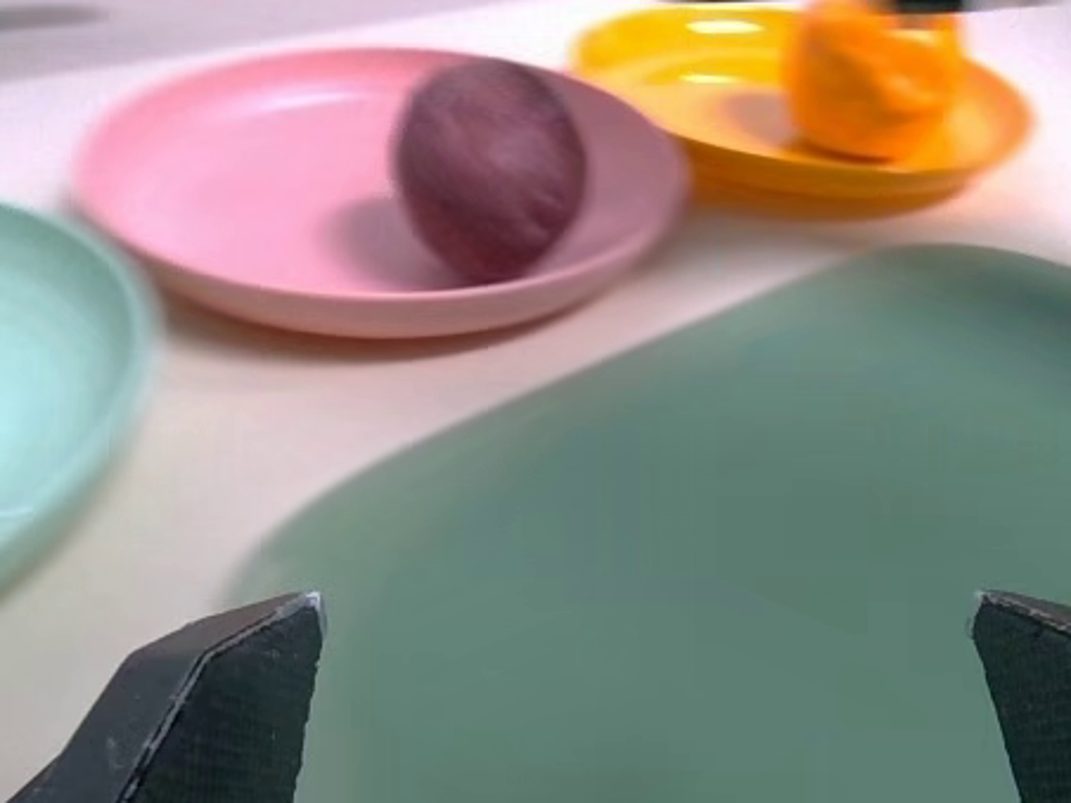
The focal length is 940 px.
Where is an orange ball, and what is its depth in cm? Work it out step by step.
Position in the image: (873, 72)
Edge pixels: (782, 61), (957, 96)
Size in pixels = sqrt((957 - 782)**2 + (96 - 61)**2) = 178 px
Physical size ~ 7.0 cm
Depth = focal length * physical size / size in pixels = 940 * 7.0 / 178 = 37.0 cm
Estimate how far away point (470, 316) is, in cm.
26.3
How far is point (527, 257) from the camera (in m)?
0.287
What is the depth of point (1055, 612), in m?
0.087
